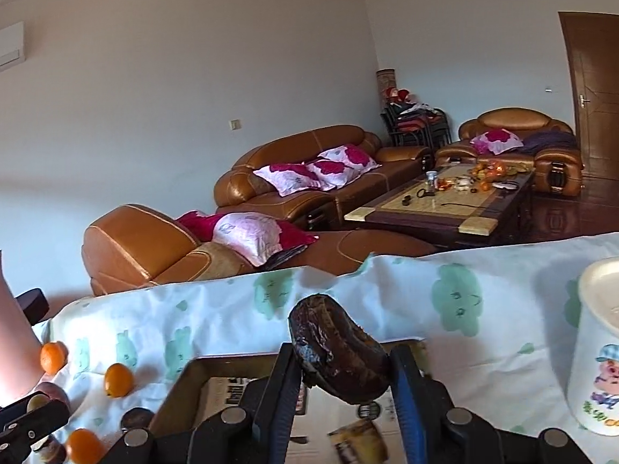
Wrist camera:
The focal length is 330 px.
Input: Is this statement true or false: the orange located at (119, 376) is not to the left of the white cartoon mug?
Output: false
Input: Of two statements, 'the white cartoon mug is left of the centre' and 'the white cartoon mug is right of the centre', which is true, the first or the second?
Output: the second
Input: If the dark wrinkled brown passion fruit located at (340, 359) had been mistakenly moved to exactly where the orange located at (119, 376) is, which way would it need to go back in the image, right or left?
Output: right
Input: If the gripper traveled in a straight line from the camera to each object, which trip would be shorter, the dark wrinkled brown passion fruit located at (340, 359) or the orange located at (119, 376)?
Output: the dark wrinkled brown passion fruit
